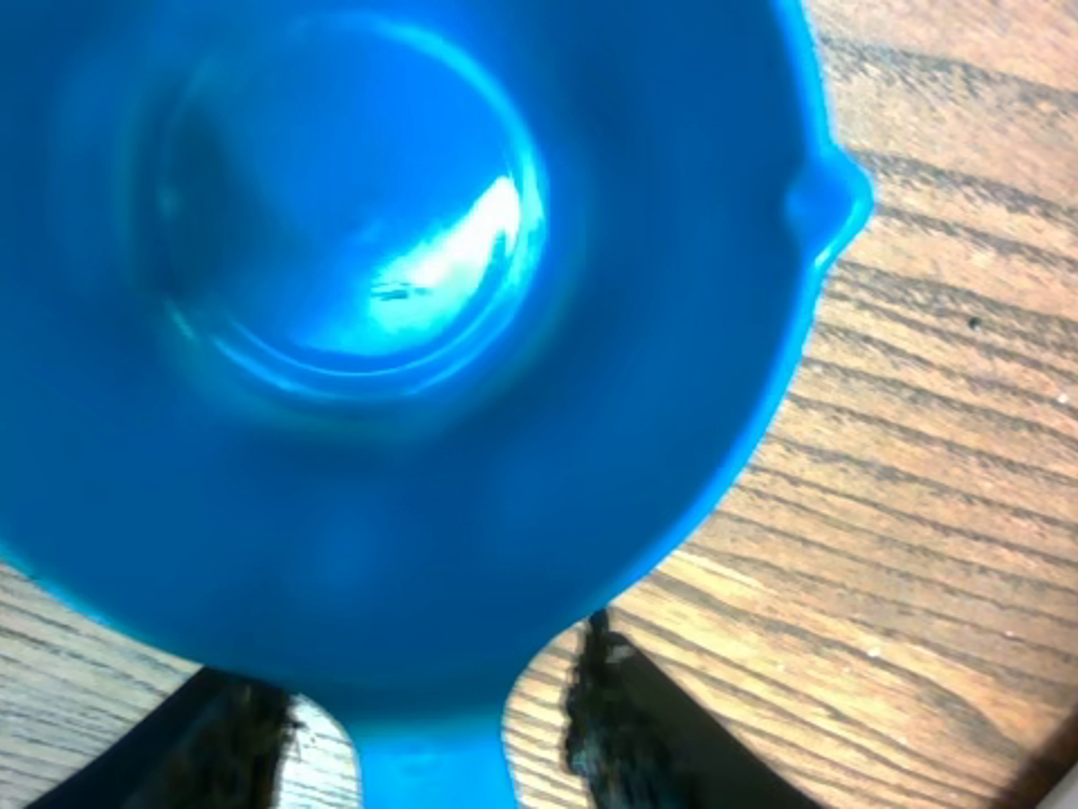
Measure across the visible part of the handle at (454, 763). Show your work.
True size ≈ 1.5 cm
Opposite edges: (363, 774), (506, 758)
Size in the image = √((506 - 363)² + (774 - 758)²) = 144 px
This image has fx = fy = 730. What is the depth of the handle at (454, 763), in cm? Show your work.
Depth = focal length × true size / size in the image = 730 × 1.5 / 144 = 7.6 cm
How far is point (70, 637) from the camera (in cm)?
12.6
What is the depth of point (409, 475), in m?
0.105
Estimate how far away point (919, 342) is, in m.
0.123
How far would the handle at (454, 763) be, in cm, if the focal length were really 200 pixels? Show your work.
Depth = focal length × true size / size in the image = 200 × 1.5 / 144 = 2.1 cm
